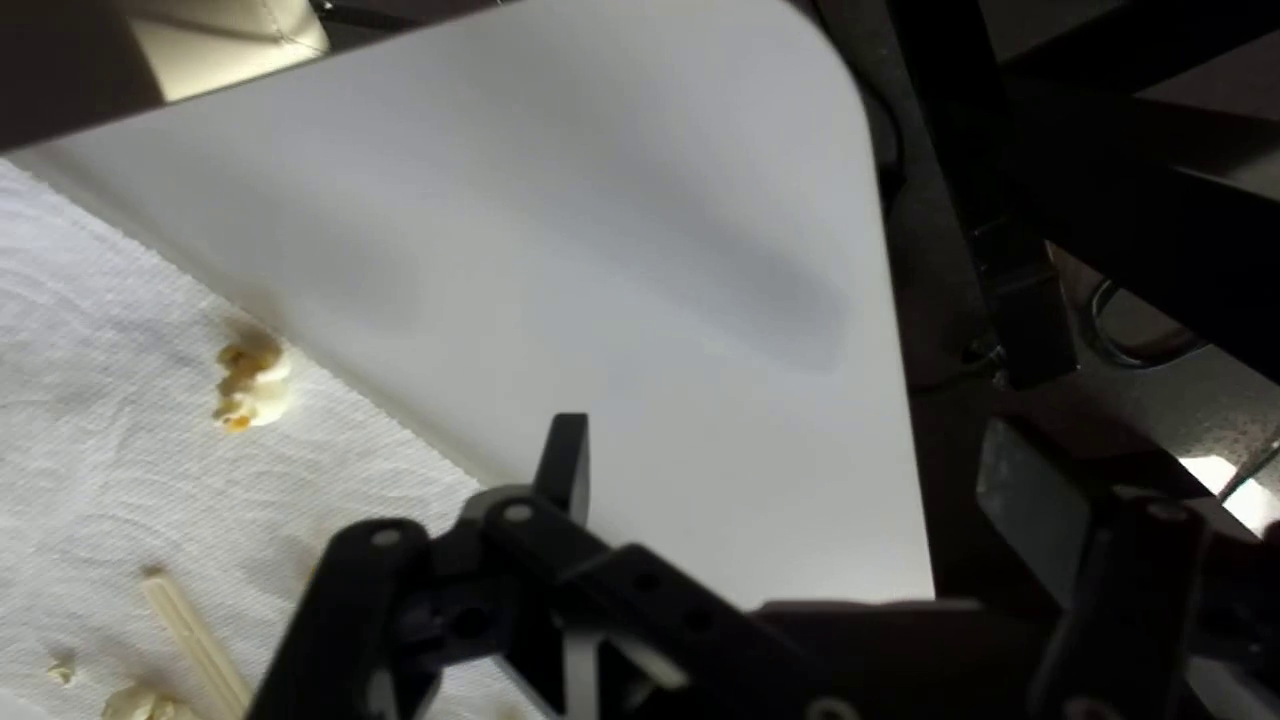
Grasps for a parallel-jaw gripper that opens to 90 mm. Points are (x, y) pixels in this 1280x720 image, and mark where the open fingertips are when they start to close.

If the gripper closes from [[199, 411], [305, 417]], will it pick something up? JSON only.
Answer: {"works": true}

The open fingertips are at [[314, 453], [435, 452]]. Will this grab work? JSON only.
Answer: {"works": false, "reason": "misses"}

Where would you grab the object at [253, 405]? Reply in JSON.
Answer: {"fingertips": [[185, 389], [311, 401]]}

